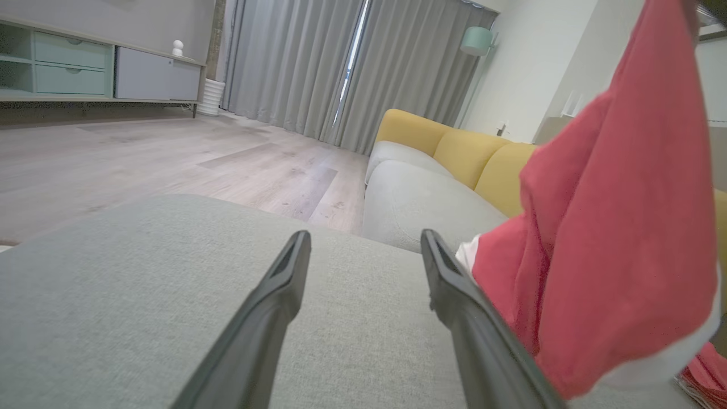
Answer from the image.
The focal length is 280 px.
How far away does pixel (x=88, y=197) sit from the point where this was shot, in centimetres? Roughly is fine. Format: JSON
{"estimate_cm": 94}
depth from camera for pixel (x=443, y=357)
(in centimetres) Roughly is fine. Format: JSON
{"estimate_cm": 26}
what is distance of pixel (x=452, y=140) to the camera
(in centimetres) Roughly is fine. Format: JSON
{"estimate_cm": 238}
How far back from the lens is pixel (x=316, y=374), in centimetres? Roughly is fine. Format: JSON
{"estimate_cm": 21}
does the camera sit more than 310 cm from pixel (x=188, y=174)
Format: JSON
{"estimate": false}
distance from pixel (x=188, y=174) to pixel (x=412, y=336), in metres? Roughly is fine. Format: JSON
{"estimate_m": 1.49}
